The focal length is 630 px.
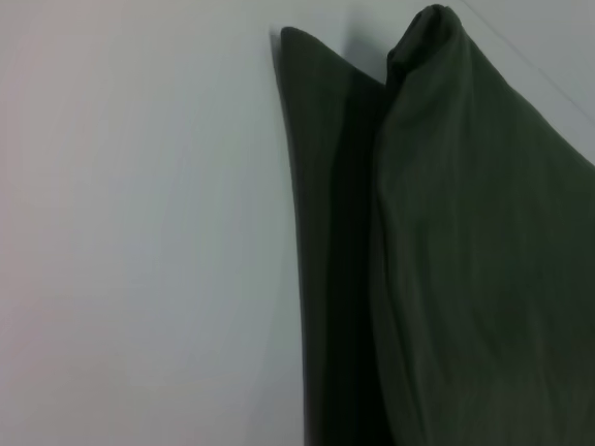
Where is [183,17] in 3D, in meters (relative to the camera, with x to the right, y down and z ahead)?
(-0.039, -0.071, 0.218)

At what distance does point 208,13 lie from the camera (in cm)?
22.7

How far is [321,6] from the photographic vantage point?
28.0 centimetres

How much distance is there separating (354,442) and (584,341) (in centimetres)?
18.7

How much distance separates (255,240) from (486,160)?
0.172 meters

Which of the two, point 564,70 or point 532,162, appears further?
point 564,70

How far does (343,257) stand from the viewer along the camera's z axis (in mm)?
231

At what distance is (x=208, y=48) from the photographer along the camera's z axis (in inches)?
8.71

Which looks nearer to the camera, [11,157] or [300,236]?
[11,157]

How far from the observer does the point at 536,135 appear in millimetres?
383

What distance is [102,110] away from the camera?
18.2 cm

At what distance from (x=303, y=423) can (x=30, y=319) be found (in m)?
0.086

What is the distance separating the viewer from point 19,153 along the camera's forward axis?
0.160 m

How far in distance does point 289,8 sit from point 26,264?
16.1 cm

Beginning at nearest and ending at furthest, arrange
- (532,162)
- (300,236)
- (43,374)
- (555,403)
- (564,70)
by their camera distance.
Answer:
(43,374)
(300,236)
(555,403)
(532,162)
(564,70)

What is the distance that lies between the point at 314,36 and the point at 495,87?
0.464 feet

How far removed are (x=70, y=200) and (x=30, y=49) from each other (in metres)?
0.045

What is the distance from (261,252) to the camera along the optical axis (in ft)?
0.671

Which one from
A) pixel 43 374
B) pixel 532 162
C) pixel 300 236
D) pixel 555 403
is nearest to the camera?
pixel 43 374

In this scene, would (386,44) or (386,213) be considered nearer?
(386,213)

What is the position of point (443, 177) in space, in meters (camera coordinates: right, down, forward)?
(0.067, -0.021, 0.291)

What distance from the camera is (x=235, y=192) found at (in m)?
0.206

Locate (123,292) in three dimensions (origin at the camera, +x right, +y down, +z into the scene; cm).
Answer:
(-4.6, 1.8, 16.6)
